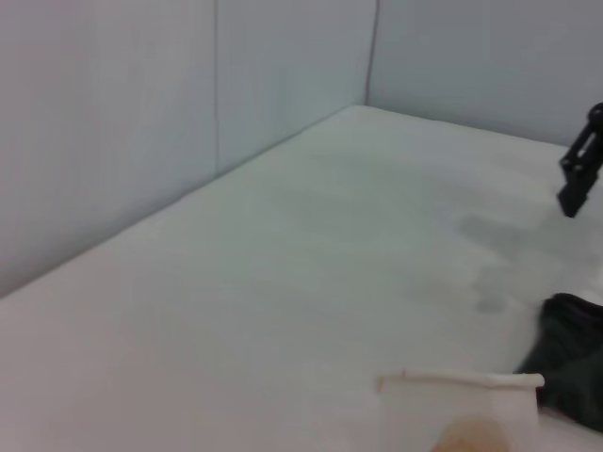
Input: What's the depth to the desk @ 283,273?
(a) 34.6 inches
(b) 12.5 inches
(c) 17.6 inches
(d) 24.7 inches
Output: c
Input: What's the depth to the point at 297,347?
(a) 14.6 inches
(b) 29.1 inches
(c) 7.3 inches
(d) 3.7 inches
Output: a
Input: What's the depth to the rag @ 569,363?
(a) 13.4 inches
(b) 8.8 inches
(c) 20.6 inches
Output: a
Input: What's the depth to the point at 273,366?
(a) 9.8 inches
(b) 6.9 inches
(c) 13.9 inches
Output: c
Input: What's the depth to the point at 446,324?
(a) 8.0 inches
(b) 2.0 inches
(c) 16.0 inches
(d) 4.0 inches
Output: c
